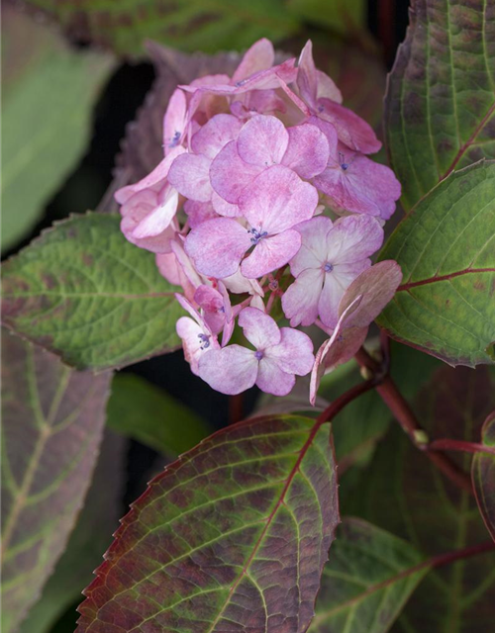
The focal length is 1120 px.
- Need depth of the pink hydrangea flower @ (355,317) from the camera. (Unit: millimeters)
- 341 mm
- Determine whether the clustered florets @ (267,221) or the plant stem @ (411,421) is closer to the camera.
- the clustered florets
- Compute the depth of the pink petal @ (327,351) in camera coordinates. (Unit: millimeters)
- 329 mm
- What's the range from the camera to the surface at (349,13), in millimeters?
- 591 mm
- Estimate how far from the lens the surface at (381,377) is. (Unit: millimeters)
- 389 mm
- Of the two, the surface at (65,425) and the surface at (314,256), which one is farther back?
- the surface at (65,425)
